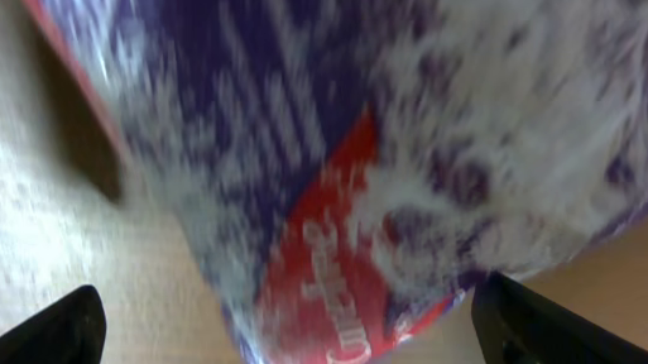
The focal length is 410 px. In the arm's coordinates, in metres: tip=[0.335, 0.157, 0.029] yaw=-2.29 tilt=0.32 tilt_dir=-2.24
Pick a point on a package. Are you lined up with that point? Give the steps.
Package: at (379, 51)
Going straight down, the gripper lands at: (237, 226)
Offset right in the picture: about 0.023 m
Offset up in the picture: about 0.059 m
Picture right, in the arm's axes = (cos(yaw), sin(yaw)) = (cos(-2.29), sin(-2.29)) = (-0.659, -0.752)
Picture up, in the arm's axes = (-sin(yaw), cos(yaw)) = (0.752, -0.659)
Move = offset right * picture right + offset up * picture up = 0.023 * (-0.659, -0.752) + 0.059 * (0.752, -0.659) = (0.029, -0.056) m
Target = tip + move = (0.335, 0.157) + (0.029, -0.056) = (0.364, 0.101) m
Length of the move = sqrt(0.029^2 + (-0.056)^2) = 0.063 m
Lined up (within 0.02 m)? 0.063 >= 0.02, so no
